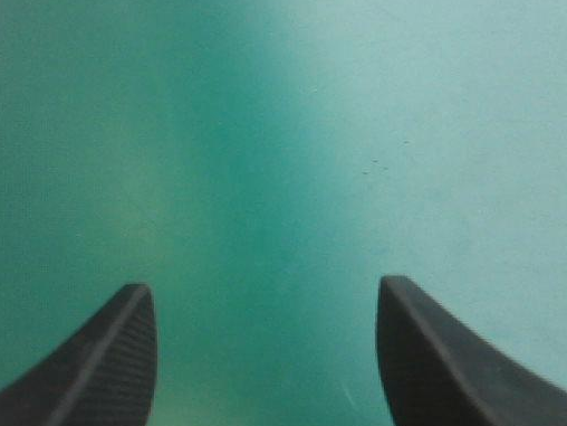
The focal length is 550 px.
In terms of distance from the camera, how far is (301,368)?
397 millimetres

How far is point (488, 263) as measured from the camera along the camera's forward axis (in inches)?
15.72

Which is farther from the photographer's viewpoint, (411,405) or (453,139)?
(453,139)

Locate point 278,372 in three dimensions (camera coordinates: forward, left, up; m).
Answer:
(0.399, 0.004, -0.112)

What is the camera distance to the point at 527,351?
37.3 cm

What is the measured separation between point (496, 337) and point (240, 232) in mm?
198

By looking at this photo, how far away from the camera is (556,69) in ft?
1.461

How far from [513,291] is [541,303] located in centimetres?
1.8

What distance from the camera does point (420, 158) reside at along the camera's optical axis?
1.442 ft

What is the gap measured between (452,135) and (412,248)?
99 millimetres

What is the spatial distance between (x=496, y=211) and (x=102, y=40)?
1.349 feet

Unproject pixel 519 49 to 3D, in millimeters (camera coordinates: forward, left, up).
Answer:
(459, -194, 135)

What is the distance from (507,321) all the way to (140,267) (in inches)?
10.85

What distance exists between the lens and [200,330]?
422 mm

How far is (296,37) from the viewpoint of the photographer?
1.668 feet

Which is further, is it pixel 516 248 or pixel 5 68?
pixel 5 68

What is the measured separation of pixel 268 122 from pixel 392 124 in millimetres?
106

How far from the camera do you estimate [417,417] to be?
0.099 m

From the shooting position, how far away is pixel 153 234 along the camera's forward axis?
461 mm

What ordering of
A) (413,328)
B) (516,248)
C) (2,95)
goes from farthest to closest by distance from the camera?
(2,95) → (516,248) → (413,328)

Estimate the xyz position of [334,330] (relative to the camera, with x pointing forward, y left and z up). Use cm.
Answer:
(40.3, -3.6, -8.3)

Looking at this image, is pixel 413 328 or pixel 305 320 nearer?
pixel 413 328

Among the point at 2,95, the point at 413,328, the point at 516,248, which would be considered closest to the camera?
the point at 413,328
